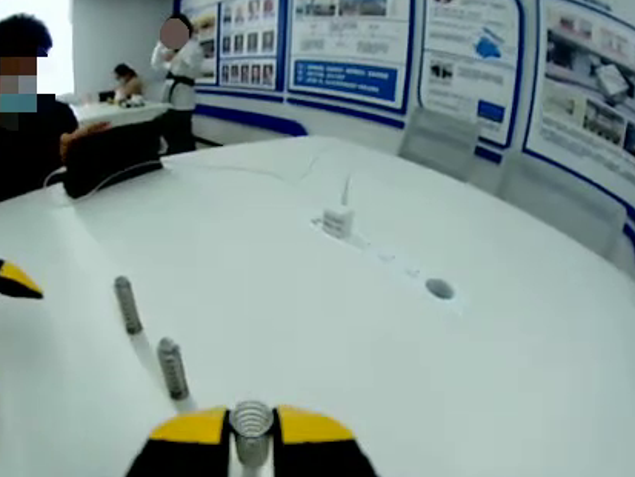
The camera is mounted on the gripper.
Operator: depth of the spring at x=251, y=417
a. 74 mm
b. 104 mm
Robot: b.
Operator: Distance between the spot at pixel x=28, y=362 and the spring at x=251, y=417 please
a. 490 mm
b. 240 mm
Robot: b.
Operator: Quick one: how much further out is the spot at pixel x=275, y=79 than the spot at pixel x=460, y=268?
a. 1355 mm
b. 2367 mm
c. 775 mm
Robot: b.
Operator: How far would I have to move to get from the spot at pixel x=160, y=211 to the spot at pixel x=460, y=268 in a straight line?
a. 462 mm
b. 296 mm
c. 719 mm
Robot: a.
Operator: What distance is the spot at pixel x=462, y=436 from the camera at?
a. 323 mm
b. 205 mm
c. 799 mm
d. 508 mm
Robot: b.
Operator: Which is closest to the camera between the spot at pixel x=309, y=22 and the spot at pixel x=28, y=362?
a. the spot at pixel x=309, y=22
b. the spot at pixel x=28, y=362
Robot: b.
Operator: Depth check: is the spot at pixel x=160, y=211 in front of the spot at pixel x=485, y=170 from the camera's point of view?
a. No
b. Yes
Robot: b.
